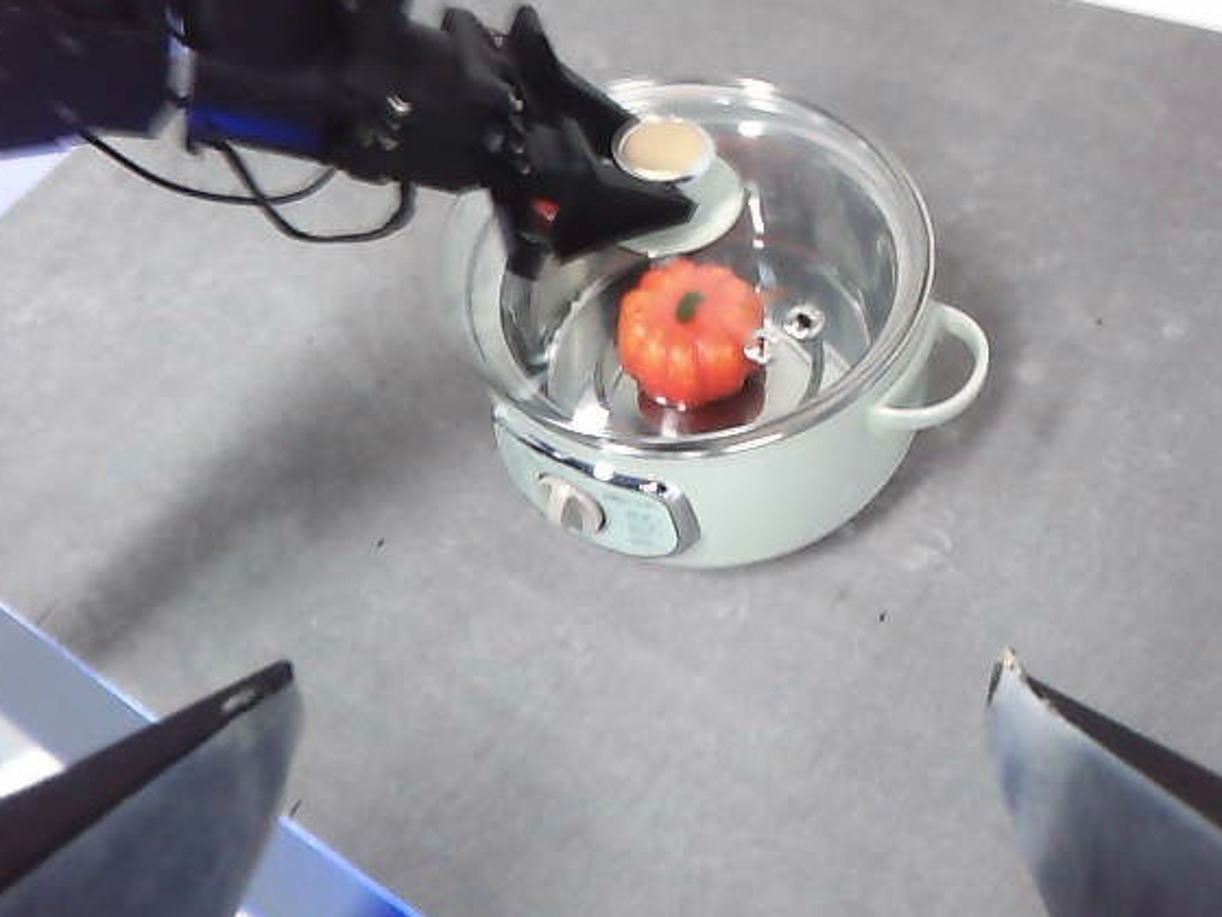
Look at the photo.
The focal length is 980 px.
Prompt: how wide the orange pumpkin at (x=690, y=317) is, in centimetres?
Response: around 7 centimetres

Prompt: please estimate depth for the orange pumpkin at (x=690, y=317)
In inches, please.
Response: around 20 inches

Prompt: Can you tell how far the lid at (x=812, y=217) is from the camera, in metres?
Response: around 0.54 metres

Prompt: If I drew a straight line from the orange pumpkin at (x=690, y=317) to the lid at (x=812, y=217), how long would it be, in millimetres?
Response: around 100 millimetres

